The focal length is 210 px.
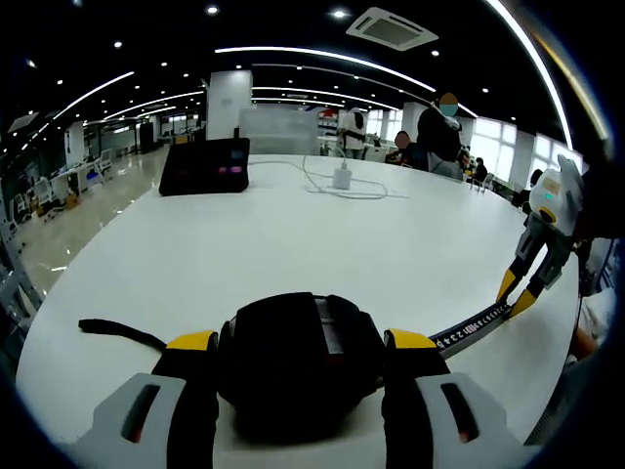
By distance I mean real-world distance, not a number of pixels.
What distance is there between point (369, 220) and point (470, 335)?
277mm

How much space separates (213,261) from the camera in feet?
0.776

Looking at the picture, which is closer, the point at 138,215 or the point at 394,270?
the point at 394,270

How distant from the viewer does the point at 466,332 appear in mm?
146

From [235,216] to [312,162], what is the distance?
630 millimetres

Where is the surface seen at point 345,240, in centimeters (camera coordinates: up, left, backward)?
(-0.4, -5.6, -30.6)

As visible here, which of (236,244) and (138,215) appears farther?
(138,215)

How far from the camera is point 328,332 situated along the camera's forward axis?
72mm

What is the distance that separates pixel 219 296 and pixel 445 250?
35.3cm

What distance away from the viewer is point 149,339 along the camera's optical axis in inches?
4.85

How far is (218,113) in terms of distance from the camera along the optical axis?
3.949 metres

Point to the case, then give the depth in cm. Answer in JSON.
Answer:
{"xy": [298, 355], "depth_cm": 6.6}

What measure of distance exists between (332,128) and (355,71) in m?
1.771

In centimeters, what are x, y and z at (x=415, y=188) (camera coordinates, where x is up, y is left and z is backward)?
(19.2, -41.5, -70.3)

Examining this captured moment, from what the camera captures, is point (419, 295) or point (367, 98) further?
point (367, 98)

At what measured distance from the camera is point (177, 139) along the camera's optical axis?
4079mm

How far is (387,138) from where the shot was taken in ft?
17.508

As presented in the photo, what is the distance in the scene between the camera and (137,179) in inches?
118.67
